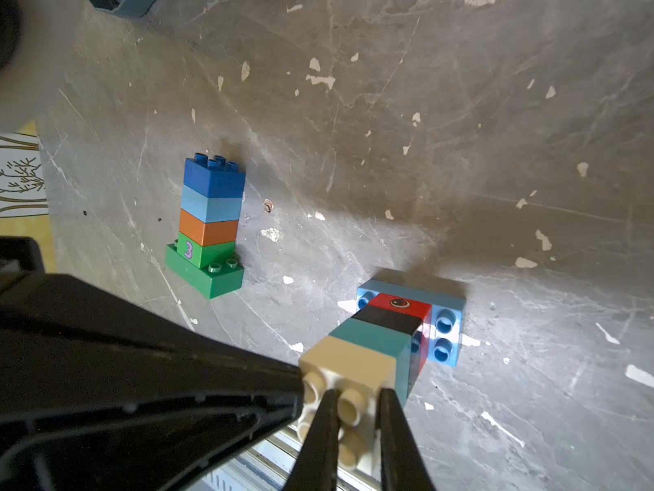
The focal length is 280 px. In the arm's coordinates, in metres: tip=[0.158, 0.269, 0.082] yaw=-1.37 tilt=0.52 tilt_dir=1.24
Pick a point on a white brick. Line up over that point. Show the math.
White brick: at (348, 369)
Where the gripper would land: (355, 404)
Error right in the picture ≈ 0.000 m
Error up in the picture ≈ 0.015 m
Picture right, in the arm's axes = (cos(yaw), sin(yaw)) = (cos(-1.37), sin(-1.37)) = (0.199, -0.980)
Picture up, in the arm's axes = (-sin(yaw), cos(yaw)) = (0.980, 0.199)
Move = error right * picture right + error up * picture up = 0.000 * (0.199, -0.980) + 0.015 * (0.980, 0.199) = (0.015, 0.003) m
Target = tip + move = (0.158, 0.269) + (0.015, 0.003) = (0.173, 0.272) m
Distance to move = sqrt(0.015^2 + 0.003^2) = 0.015 m
Lined up to begin with (within 0.02 m)? 0.015 < 0.02, so yes
